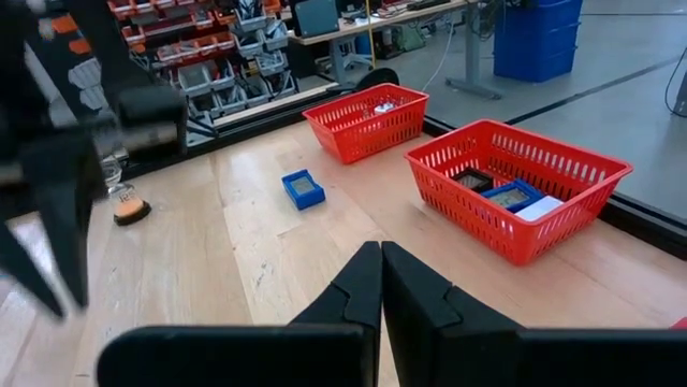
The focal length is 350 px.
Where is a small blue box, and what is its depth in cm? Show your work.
Location: (304, 189)
Edges: (290, 195), (315, 182)
Size in the image = √((315 - 290)² + (195 - 182)²) = 28 px
Real size ≈ 3.5 cm
Distance = focal length × real size / size in the image = 350 × 3.5 / 28 = 43.8 cm
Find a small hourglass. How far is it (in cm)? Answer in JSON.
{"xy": [130, 205], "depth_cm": 45.5}
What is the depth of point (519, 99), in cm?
256.3
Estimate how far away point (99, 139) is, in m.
0.184
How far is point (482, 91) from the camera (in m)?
2.746
